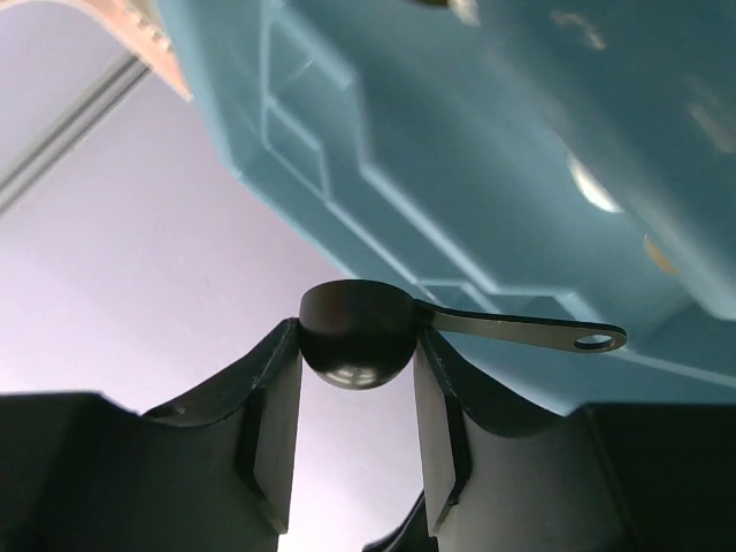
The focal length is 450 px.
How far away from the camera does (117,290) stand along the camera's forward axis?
25.84 inches

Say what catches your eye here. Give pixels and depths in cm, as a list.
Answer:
- dark spoon (357,342): 12.9 cm
- tray (483,150): 21.5 cm

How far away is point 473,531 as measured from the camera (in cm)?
7.2

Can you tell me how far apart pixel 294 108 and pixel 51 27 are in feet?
1.321

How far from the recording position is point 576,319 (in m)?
0.240

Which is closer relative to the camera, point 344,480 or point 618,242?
point 618,242

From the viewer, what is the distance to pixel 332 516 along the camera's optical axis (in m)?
0.737

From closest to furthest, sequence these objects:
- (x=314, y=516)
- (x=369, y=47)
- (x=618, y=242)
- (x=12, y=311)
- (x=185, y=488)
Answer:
(x=185, y=488) < (x=369, y=47) < (x=618, y=242) < (x=12, y=311) < (x=314, y=516)

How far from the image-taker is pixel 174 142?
2.189ft

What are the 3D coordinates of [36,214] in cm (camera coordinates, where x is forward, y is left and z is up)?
(62.9, 47.1, 8.6)

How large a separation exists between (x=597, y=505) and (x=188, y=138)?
73.4 cm

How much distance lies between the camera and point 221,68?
225 millimetres

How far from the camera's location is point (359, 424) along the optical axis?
745 millimetres

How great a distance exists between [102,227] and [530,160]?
2.091ft

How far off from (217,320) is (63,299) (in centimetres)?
21.5

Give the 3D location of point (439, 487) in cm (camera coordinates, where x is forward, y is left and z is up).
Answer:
(9.0, -1.4, -4.3)

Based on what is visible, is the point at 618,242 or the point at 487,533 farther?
the point at 618,242

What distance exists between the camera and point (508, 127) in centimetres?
20.6
